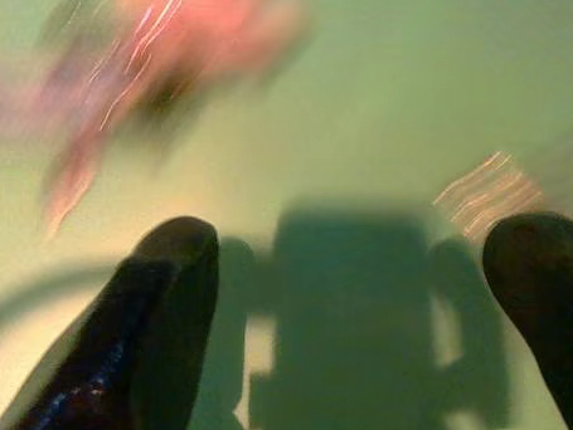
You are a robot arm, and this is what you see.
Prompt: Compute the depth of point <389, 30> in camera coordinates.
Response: 6.0 inches

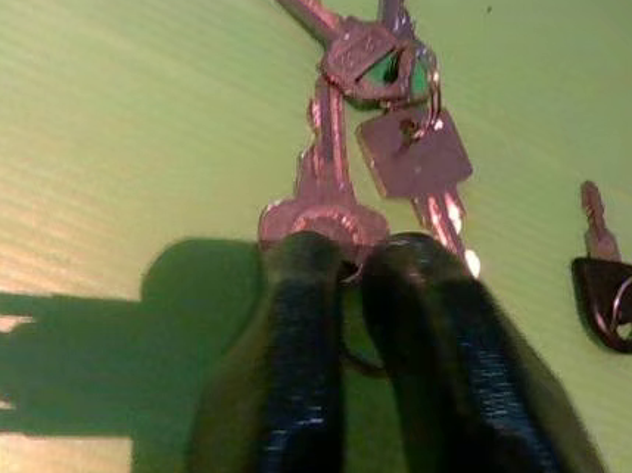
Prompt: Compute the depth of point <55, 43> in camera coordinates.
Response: 4.6 inches

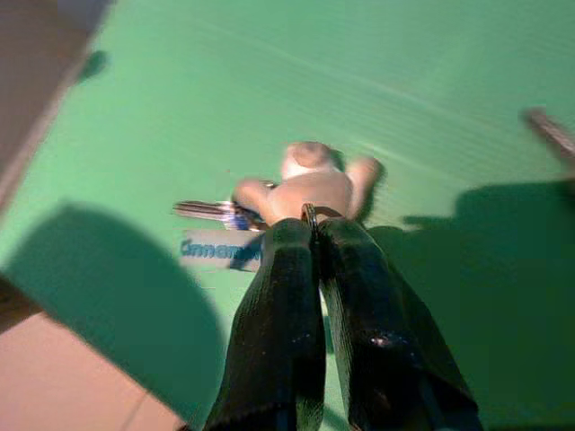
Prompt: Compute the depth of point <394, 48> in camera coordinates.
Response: 6.0 inches

